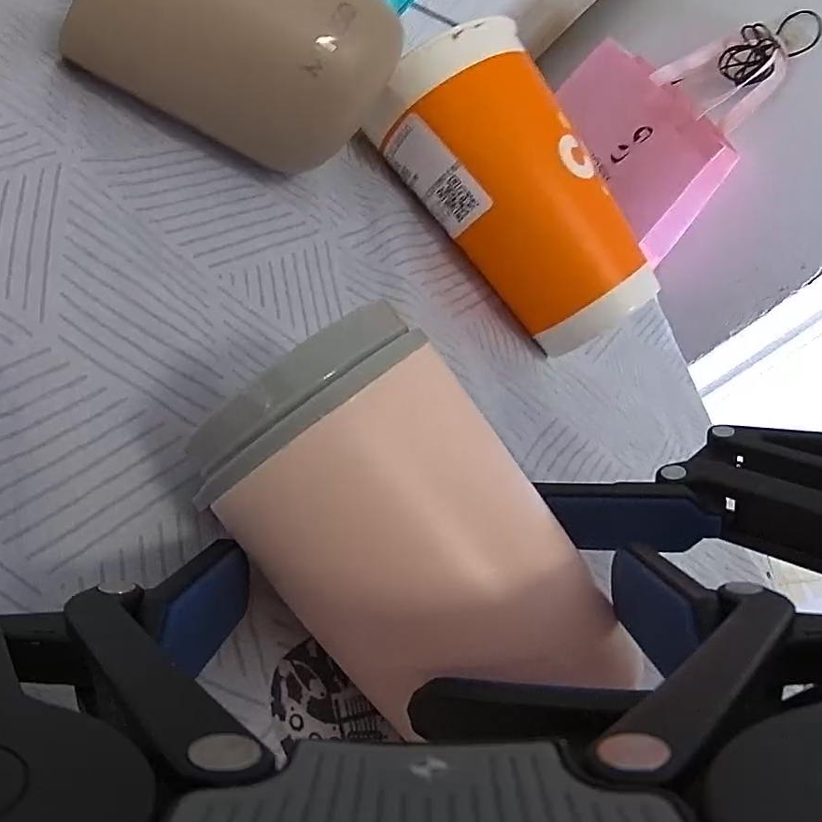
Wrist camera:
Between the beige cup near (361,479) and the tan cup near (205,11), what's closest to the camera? beige cup
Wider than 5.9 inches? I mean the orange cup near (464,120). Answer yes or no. No
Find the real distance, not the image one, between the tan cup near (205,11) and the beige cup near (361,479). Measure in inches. 6.0
